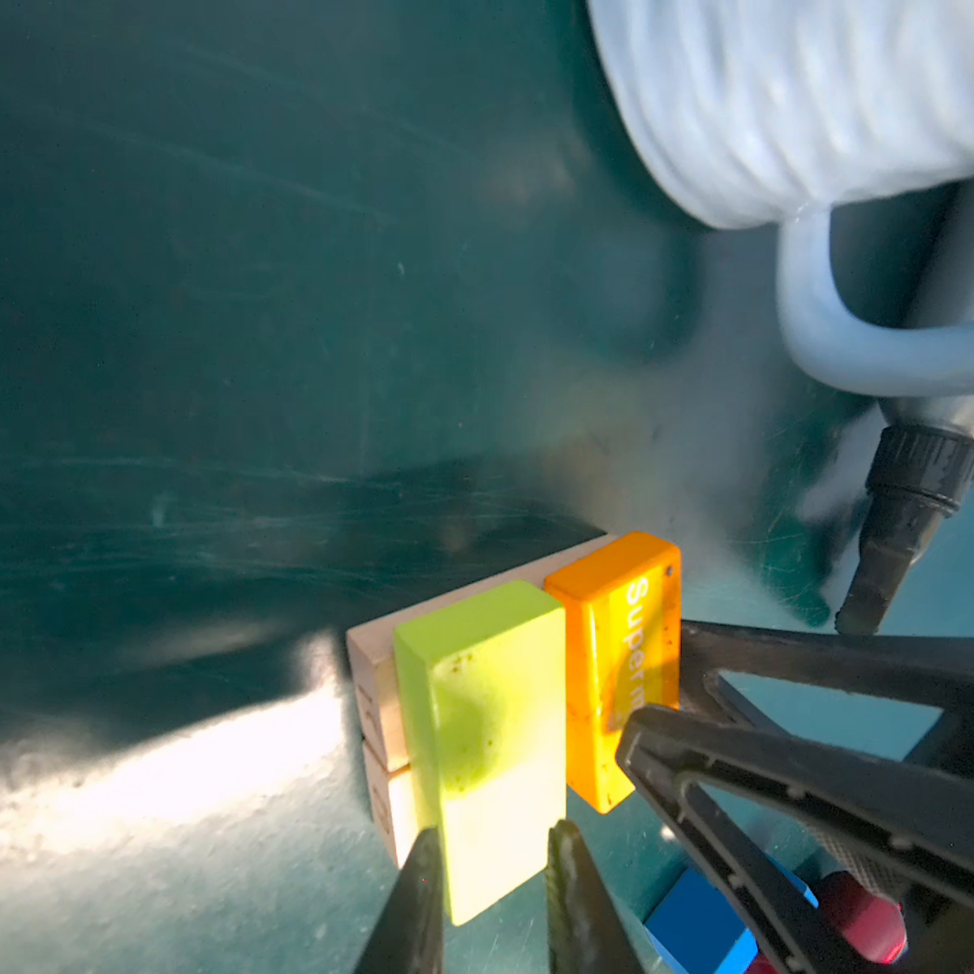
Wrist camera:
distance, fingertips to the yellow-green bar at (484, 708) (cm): 2.2
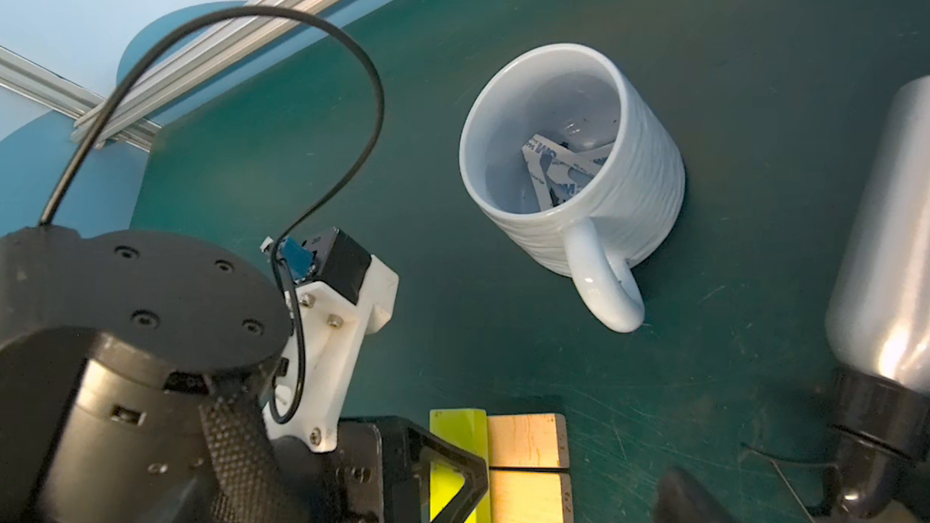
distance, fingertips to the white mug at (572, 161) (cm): 25.5
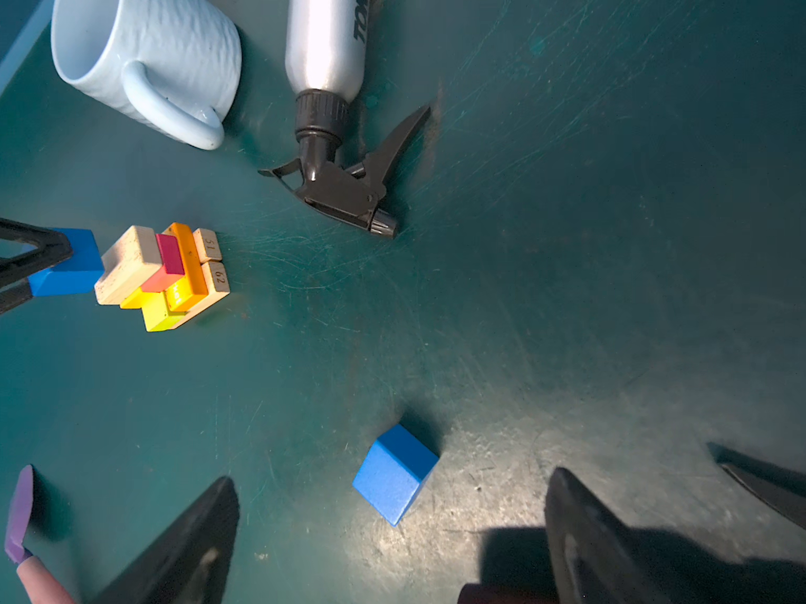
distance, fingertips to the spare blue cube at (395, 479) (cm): 9.3
